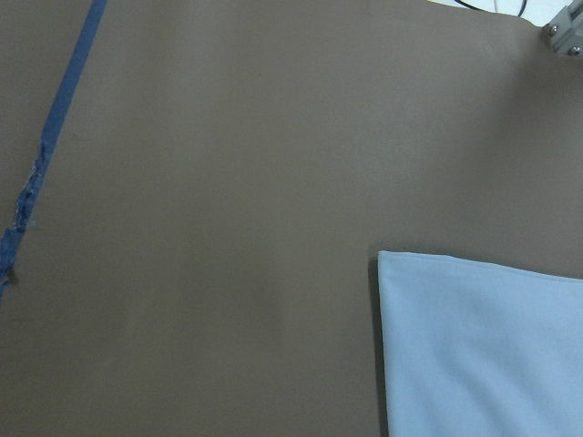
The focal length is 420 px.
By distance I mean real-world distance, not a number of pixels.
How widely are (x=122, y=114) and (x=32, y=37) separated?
8.4cm

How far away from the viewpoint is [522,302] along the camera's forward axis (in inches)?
11.12

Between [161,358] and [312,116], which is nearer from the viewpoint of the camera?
[161,358]

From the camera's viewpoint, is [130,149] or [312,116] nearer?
[130,149]

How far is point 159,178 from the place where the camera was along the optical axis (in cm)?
26.6

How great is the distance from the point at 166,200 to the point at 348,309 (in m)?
0.13

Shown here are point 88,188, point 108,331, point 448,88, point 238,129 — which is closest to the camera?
point 108,331

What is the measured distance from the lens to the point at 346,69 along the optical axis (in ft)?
1.07

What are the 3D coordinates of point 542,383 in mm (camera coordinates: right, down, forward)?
(157, 102, 265)

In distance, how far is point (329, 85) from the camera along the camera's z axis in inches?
12.50

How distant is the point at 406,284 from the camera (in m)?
0.27

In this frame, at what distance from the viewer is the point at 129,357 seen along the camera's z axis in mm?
227

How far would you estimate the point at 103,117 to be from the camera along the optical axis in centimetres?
27.3

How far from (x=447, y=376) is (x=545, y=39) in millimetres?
316

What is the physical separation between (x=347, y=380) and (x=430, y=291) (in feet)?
0.26

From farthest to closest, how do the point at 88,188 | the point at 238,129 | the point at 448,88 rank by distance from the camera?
the point at 448,88 > the point at 238,129 > the point at 88,188

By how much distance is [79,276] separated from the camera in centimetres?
23.7

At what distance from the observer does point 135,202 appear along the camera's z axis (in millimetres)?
258

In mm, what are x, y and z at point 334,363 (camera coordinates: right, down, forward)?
(25, 83, 246)

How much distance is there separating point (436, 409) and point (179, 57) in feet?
0.93

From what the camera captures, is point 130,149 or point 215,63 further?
point 215,63

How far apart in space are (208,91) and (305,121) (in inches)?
2.80

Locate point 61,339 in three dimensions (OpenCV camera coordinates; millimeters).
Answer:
(-122, 63, 224)
